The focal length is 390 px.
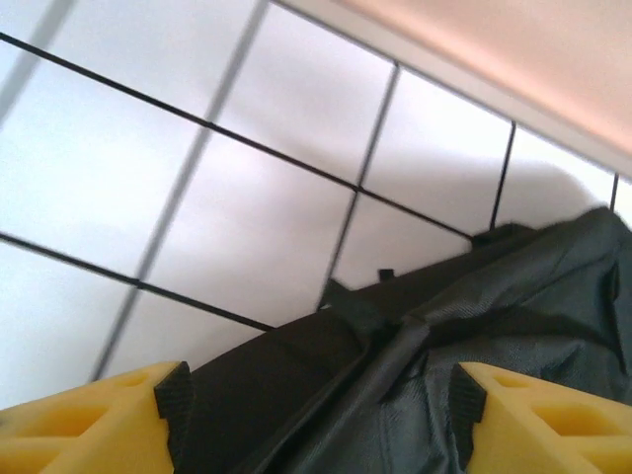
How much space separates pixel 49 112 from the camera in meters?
0.212

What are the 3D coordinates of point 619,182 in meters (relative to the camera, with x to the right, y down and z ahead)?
(0.244, -0.046, 0.309)

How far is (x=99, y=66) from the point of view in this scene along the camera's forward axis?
0.222 meters

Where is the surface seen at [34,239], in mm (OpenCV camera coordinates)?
(-145, 0, 200)

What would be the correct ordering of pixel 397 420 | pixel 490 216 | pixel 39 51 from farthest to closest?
pixel 490 216
pixel 39 51
pixel 397 420

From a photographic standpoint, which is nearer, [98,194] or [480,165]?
[98,194]

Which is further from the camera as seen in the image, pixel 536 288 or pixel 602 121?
pixel 602 121

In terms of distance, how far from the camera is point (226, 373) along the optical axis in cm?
20.5

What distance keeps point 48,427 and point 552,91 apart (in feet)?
1.157

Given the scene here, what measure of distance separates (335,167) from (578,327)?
18.1cm

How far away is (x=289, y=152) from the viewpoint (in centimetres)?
24.3

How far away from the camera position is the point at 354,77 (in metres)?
0.262

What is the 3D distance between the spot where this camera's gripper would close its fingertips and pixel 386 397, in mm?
115

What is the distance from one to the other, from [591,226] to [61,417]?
0.911 ft

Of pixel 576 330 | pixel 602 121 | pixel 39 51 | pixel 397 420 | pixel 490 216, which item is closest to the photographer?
pixel 397 420

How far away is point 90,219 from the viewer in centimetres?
20.8

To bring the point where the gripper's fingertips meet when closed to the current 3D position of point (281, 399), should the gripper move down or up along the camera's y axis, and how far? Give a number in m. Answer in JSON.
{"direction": "down", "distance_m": 0.047}

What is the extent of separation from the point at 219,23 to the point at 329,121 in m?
0.092

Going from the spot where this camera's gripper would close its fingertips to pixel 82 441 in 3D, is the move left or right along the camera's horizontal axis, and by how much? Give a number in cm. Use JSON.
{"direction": "left", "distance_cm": 3.7}

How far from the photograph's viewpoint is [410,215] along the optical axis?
0.257 metres

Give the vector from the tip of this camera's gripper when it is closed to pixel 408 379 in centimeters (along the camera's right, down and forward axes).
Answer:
(4.6, 3.7, 10.3)

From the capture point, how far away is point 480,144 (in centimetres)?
28.0

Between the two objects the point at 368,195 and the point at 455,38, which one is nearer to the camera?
the point at 368,195

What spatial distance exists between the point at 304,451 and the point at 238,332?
0.075 meters

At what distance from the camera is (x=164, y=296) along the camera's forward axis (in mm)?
212

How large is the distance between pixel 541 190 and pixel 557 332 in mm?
110

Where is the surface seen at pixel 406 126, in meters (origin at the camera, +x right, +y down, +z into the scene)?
(0.063, -0.077, 0.267)
